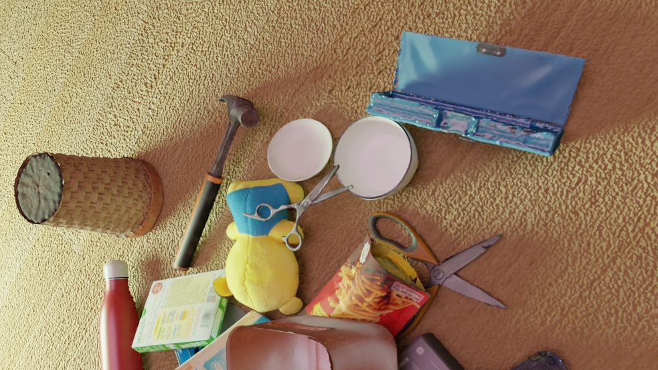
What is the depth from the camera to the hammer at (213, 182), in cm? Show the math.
Edge pixels: (234, 95), (186, 269)
Physical size parallel to the image plane ≈ 30.1 cm
Size in the image = √((234 − 186)² + (269 − 95)²) = 180 px
Focal length ≈ 610 px
Distance = focal length × physical size ÷ size in the image = 610 × 30.1 ÷ 180 = 102.0 cm
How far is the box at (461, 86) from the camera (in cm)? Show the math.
Edge pixels: (371, 94), (562, 134)
Physical size parallel to the image plane ≈ 24.1 cm
Size in the image = √((562 − 371)² + (134 − 94)²) = 195 px
Distance = focal length × physical size ÷ size in the image = 610 × 24.1 ÷ 195 = 75.4 cm
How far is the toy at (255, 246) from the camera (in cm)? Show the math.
Edge pixels: (263, 179), (261, 313)
Physical size parallel to the image plane ≈ 20.8 cm
Size in the image = √((263 − 261)² + (313 − 179)²) = 134 px
Distance = focal length × physical size ÷ size in the image = 610 × 20.8 ÷ 134 = 94.7 cm
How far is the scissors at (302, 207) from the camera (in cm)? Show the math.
Edge pixels: (247, 217), (339, 166)
Physical size parallel to the image plane ≈ 15.0 cm
Size in the image = √((339 − 247)² + (217 − 166)²) = 105 px
Distance = focal length × physical size ÷ size in the image = 610 × 15.0 ÷ 105 = 87.1 cm
